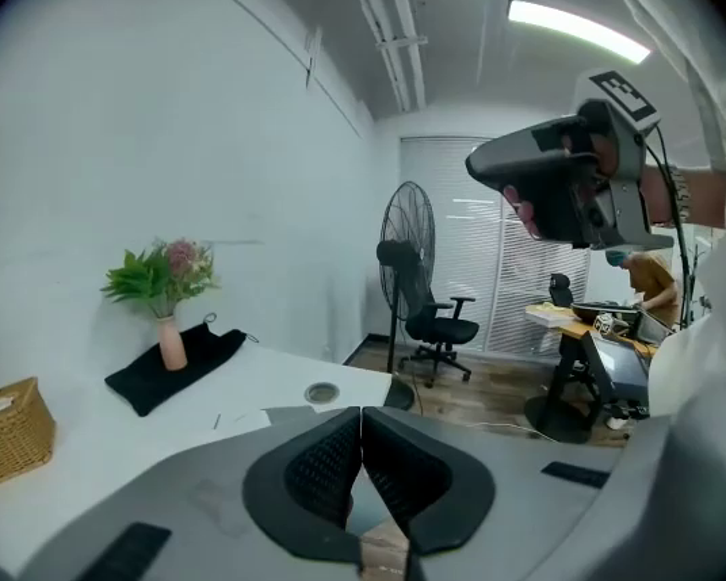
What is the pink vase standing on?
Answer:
The pink vase is standing on a black cloth bag.
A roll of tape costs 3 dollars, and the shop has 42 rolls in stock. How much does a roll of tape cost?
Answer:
A roll of tape costs 3 dollars.
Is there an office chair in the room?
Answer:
Yes, there is.
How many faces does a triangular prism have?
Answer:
A triangular prism has five faces.
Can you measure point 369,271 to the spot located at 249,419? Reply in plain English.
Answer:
Estimated: 6.5 feet.
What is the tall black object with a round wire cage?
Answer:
A standing fan
